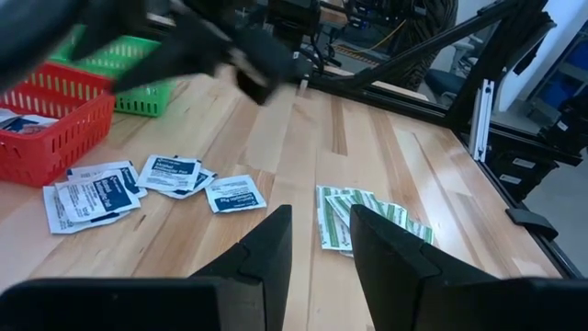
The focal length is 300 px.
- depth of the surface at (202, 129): 35.7 centimetres.
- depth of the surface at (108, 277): 18.9 centimetres.
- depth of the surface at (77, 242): 20.2 centimetres.
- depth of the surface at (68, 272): 18.5 centimetres.
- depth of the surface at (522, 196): 63.7 centimetres.
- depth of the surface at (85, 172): 25.3 centimetres.
